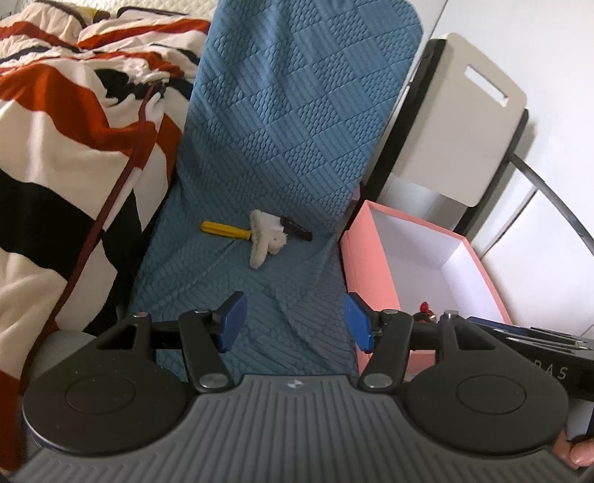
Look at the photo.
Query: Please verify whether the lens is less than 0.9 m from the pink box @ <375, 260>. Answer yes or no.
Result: yes
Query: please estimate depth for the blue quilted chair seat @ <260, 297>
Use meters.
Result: about 0.455 m
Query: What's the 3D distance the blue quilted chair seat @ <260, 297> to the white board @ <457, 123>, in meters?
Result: about 0.549 m
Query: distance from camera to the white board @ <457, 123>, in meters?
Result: about 0.513 m
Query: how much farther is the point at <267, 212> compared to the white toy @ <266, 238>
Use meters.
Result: about 0.083 m
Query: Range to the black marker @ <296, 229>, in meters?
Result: about 0.591 m
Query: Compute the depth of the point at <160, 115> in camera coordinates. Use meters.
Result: about 0.432 m
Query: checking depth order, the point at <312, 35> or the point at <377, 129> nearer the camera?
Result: the point at <312, 35>
